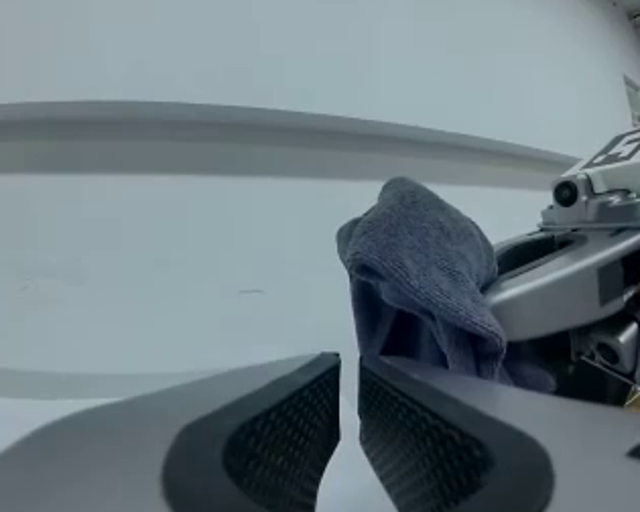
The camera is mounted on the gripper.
Question: distance the surface at (106, 370) and the surface at (334, 230)
Answer: They're about 82.6 centimeters apart.

Question: What is the distance between the camera and the surface at (334, 230)?
Answer: 98.7 centimeters from the camera.

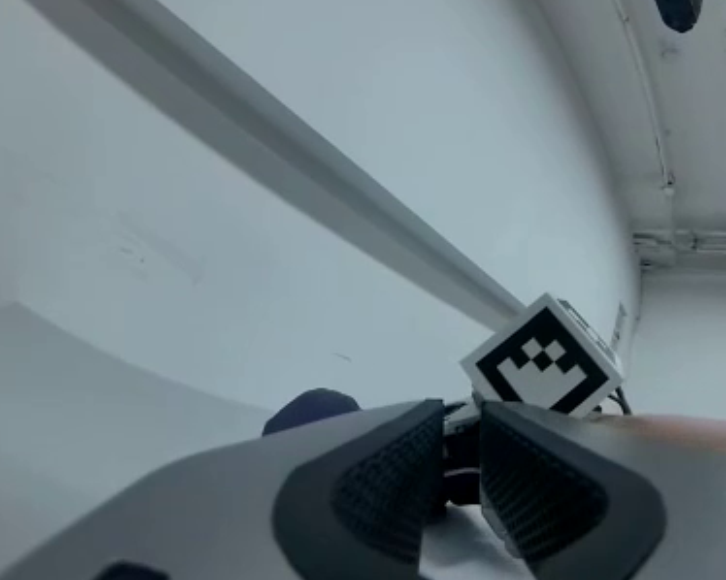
Question: distance the surface at (622, 94) and the surface at (259, 305)
Answer: They're about 244.0 centimeters apart.

Question: What is the distance between the camera and the surface at (301, 214)?
Answer: 90.3 centimeters from the camera.

